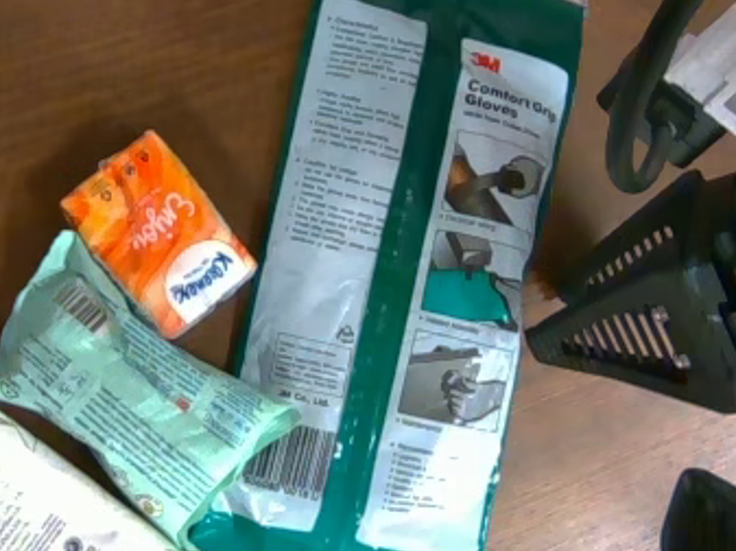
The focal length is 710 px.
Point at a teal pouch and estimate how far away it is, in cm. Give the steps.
Position in the image: (440, 49)
Endpoints: (270, 233), (519, 289)
Span in pixels = sqrt((519 - 270)^2 + (289 - 233)^2) = 255 px
Physical span: about 12.0 cm
Depth = focal length * physical span / span in pixels = 710 * 12.0 / 255 = 33.4 cm
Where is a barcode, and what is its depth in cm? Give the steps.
Position in the image: (291, 464)
Endpoints: (282, 490), (298, 427)
Span in pixels = sqrt((298 - 282)^2 + (490 - 427)^2) = 65 px
Physical span: about 2.9 cm
Depth = focal length * physical span / span in pixels = 710 * 2.9 / 65 = 31.7 cm
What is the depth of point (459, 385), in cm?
32.7
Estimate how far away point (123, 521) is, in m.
0.285
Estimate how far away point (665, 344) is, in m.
0.271
